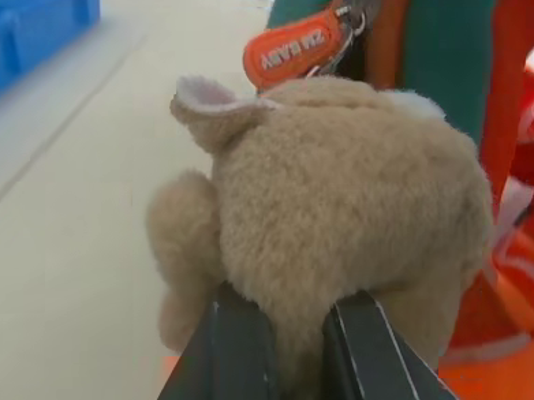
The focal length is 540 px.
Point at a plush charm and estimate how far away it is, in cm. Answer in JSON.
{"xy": [343, 189], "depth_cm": 8.3}
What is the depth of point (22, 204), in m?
0.323
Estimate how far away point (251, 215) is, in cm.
8.3
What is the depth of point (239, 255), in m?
0.081
